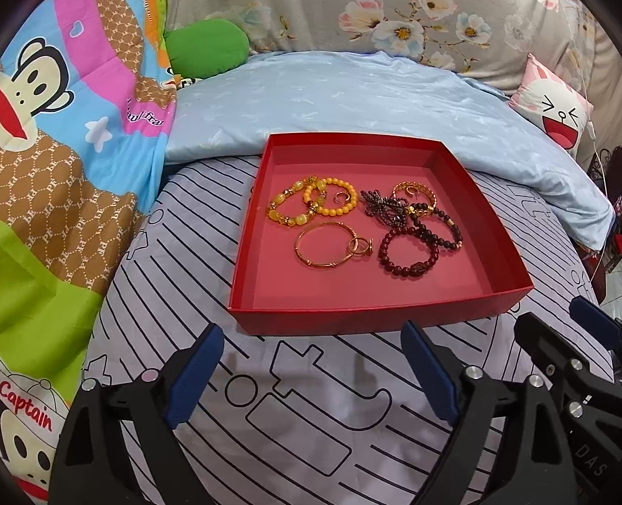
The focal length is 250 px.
Query: Does the light blue quilt at pixel (x=350, y=98) lie farther from the camera than the red tray at pixel (x=450, y=311)? Reply YES or NO.
Result: YES
Query: Now determine: the surface at (x=488, y=97) or the surface at (x=165, y=84), which is farther from the camera?
Result: the surface at (x=488, y=97)
Query: ok so the surface at (x=268, y=365) and the surface at (x=340, y=436), which one is further away from the camera in this shot
Result: the surface at (x=268, y=365)
Query: quick q: the surface at (x=143, y=333) farther from cam than the surface at (x=411, y=334)? Reply YES or NO.
Result: YES
Query: What's the range from the camera to the surface at (x=373, y=294)?
Result: around 0.202 meters
